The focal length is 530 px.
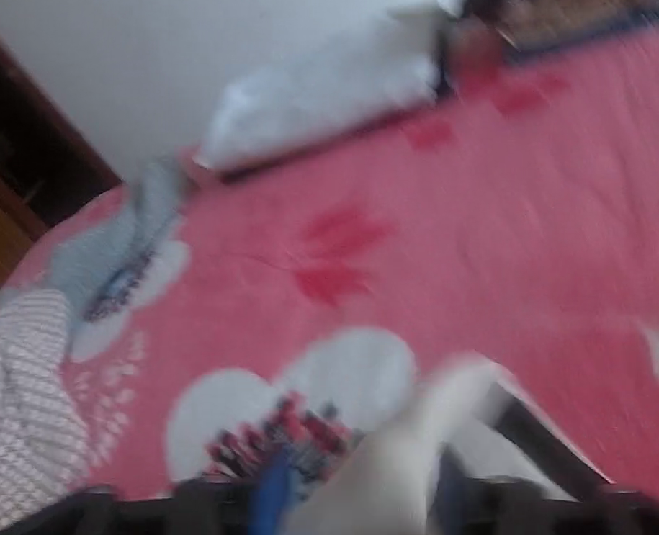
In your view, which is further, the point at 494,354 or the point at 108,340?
the point at 108,340

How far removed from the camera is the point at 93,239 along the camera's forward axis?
2.159 feet

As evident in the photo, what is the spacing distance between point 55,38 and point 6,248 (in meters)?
1.038

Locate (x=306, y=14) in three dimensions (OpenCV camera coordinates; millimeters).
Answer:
(-71, -711, 1392)

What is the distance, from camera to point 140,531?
0.259ft

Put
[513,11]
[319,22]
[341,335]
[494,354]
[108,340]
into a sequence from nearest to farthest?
[494,354]
[341,335]
[513,11]
[108,340]
[319,22]

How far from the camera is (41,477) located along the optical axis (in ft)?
1.304

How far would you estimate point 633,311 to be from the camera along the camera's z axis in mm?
240

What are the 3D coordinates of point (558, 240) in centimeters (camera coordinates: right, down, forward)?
(13.7, -1.9, 30.4)

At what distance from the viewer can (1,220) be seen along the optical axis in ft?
7.174

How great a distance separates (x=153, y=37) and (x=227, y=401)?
148.6 centimetres

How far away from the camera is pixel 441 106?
50.2 cm

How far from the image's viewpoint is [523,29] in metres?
0.451

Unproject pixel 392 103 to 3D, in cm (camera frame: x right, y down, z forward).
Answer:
(6.0, -16.3, 51.2)

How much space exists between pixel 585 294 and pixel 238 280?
300 mm

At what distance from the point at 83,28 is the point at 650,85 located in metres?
1.693

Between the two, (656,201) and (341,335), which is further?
(341,335)

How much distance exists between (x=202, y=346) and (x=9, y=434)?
0.211 m

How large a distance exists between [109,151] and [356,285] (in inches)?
69.58

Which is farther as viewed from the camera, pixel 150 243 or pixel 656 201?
pixel 150 243

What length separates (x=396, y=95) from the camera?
0.507 metres

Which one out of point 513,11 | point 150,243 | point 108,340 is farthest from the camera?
point 150,243

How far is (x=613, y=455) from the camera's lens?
0.198m
